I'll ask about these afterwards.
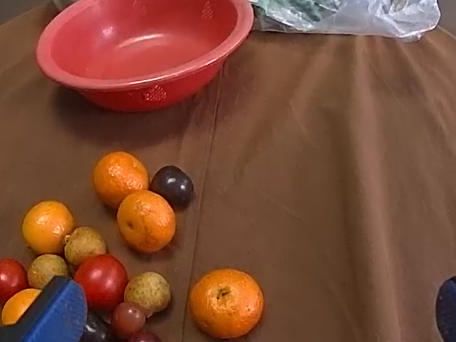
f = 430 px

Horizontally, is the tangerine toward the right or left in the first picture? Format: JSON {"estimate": "left"}
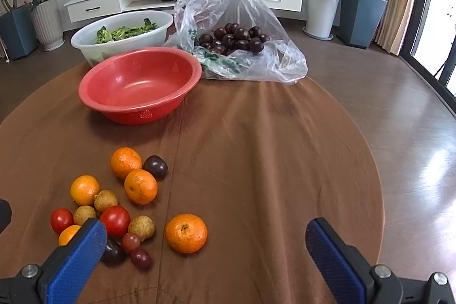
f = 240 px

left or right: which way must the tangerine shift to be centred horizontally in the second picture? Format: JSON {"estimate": "right"}
